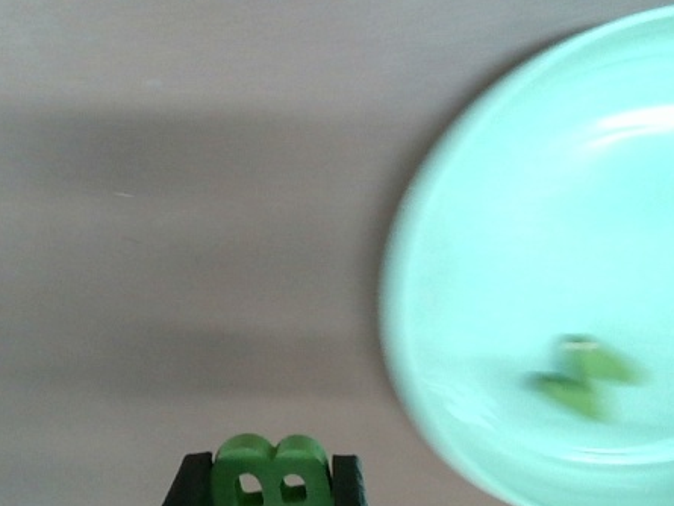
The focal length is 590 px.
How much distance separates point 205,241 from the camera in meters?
0.23

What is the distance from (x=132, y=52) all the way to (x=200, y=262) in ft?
0.28

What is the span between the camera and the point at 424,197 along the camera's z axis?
0.20 meters

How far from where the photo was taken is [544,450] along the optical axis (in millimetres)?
249

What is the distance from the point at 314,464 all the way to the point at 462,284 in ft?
0.36

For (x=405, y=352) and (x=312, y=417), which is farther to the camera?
(x=312, y=417)

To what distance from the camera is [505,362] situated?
243mm

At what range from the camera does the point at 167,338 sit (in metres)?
0.24

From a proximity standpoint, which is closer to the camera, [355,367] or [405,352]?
[405,352]

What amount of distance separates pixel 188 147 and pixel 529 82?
0.409ft

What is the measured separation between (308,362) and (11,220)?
136mm

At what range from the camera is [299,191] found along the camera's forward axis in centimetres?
22.9

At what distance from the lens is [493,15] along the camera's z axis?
8.34 inches

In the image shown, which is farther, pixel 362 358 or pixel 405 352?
pixel 362 358

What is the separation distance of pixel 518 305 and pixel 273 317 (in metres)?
0.10

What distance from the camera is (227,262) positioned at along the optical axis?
0.776ft

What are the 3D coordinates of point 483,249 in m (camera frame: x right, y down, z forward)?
(0.057, -0.001, 0.230)

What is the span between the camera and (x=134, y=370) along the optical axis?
25.0cm

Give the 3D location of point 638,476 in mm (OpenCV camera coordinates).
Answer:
(126, 94, 247)

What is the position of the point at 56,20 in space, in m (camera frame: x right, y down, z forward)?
(-0.103, -0.086, 0.213)

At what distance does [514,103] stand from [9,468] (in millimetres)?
270
